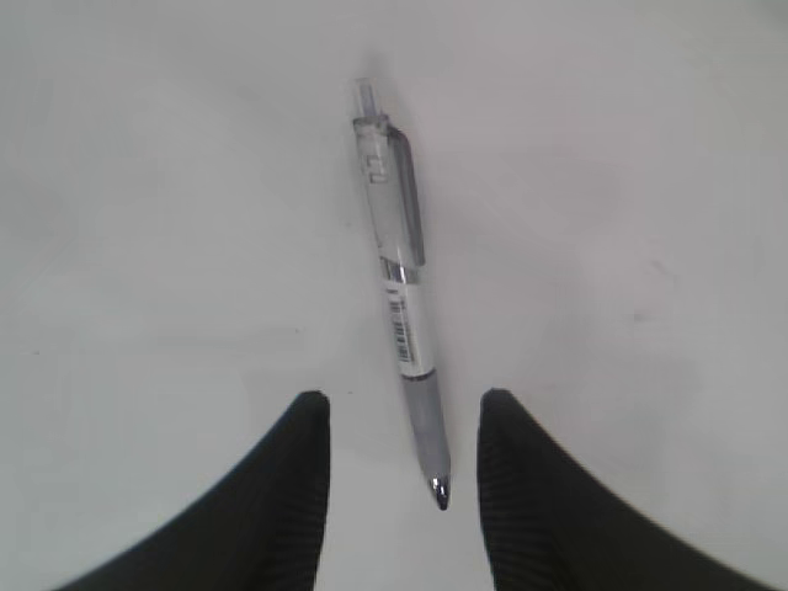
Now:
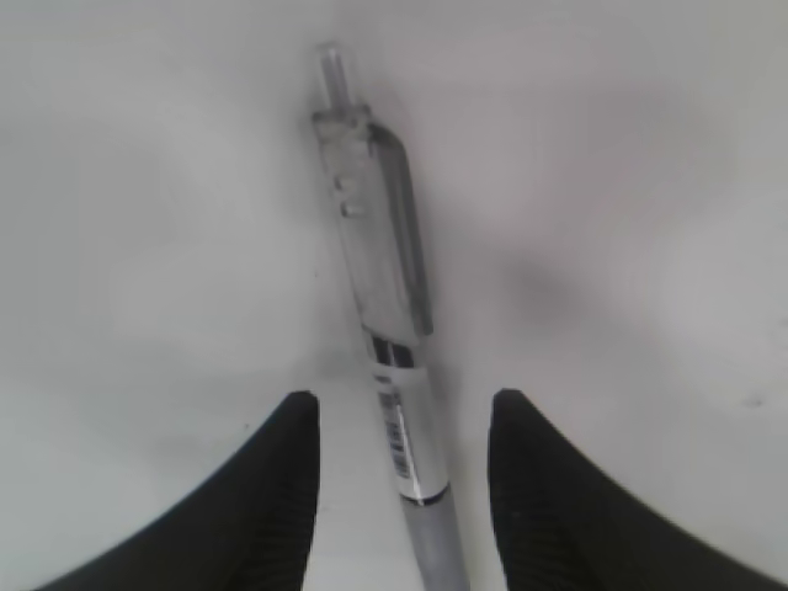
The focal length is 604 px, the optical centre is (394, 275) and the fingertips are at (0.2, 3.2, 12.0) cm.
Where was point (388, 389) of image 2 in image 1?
[396, 298]
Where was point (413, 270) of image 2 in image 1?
[413, 221]
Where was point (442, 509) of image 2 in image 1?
[430, 385]
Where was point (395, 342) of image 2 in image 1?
[402, 266]
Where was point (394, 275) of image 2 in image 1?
[402, 222]
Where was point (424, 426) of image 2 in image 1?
[420, 325]
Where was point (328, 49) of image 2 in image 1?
[363, 81]
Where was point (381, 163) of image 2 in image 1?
[394, 150]
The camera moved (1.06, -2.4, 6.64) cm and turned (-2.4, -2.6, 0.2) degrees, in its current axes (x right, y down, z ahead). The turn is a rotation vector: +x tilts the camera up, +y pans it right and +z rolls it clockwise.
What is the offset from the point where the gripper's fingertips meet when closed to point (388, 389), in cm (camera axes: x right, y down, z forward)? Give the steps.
Same point in image 1: (396, 298)
Lens distortion: small
With the camera's turn undone = (396, 298) rotated by (2.4, 2.6, -0.2) degrees = (423, 273)
Parallax in y = 273 - 389 = -116 px
Pixels from centre = 273 - 275 = -2 px
Depth = (focal length · move down - pixels from centre · move ahead) / parallax = (604 · (-2.4) - (-2) · 6.64) / (-116) = (-1449.6 - (-13.28)) / (-116) = -1436.32 / (-116) = 12.4 cm
Right of the camera = (x - centre x) · depth / focal length = (388 - 394) · 12.4 / 604 = -0.1 cm
Down from the camera = (y - centre y) · depth / focal length = (389 - 275) · 12.4 / 604 = 2.3 cm
Offset = (right, down, depth) - fingertips = (-0.1, 2.3, 12.4) - (0.2, 3.2, 12.0) = (-0.3, -0.9, 0.4) cm
Would closing now pinch that exact spot? maybe
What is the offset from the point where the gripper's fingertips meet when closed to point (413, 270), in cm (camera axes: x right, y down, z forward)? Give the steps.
Same point in image 1: (413, 221)
Lens distortion: small
With the camera's turn undone = (413, 221) rotated by (2.4, 2.6, -0.2) degrees = (440, 195)
Parallax in y = 195 - 270 = -75 px
Pixels from centre = 195 - 275 = -80 px
Depth = (focal length · move down - pixels from centre · move ahead) / parallax = (604 · (-2.4) - (-80) · 6.64) / (-75) = (-1449.6 - (-531.2)) / (-75) = -918.4 / (-75) = 12.2 cm
Right of the camera = (x - centre x) · depth / focal length = (413 - 394) · 12.2 / 604 = 0.4 cm
Down from the camera = (y - centre y) · depth / focal length = (270 - 275) · 12.2 / 604 = -0.1 cm
Offset = (right, down, depth) - fingertips = (0.4, -0.1, 12.2) - (0.2, 3.2, 12.0) = (0.2, -3.3, 0.2) cm
Would closing now pinch that exact spot? no
